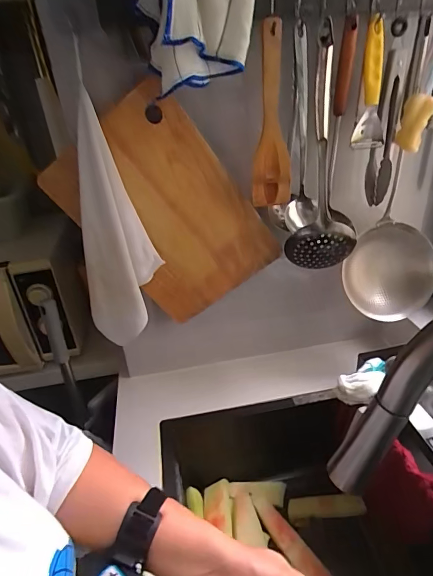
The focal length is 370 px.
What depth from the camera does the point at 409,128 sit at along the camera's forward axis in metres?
0.53

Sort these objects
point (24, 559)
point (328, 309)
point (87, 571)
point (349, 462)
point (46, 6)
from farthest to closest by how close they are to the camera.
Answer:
point (328, 309), point (46, 6), point (87, 571), point (349, 462), point (24, 559)

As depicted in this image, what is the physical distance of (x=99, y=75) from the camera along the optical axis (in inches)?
21.73

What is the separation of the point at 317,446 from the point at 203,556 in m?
0.48

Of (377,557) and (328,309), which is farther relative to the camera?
(328,309)

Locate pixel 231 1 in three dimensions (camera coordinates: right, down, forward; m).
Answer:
(0.018, -0.334, 0.432)

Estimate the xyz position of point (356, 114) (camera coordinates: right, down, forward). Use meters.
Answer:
(0.211, -0.262, 0.558)

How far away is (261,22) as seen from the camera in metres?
0.48

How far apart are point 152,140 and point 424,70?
407 millimetres

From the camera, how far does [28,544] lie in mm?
261

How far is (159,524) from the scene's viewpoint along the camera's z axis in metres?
0.38

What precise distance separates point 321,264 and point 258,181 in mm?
174

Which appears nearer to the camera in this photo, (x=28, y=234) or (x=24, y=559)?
(x=24, y=559)

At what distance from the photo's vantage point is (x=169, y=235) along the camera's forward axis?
25.17 inches

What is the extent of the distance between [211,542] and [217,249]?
427 mm

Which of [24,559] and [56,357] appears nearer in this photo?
[24,559]

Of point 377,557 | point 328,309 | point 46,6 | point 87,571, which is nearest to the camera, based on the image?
point 87,571

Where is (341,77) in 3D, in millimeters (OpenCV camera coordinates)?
(178, -300, 529)

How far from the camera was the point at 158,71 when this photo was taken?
46.4 cm

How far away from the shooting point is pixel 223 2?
1.467 feet

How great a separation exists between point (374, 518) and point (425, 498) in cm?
10.3

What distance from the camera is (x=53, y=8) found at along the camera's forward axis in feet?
1.61

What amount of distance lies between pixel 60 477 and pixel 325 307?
0.67 meters
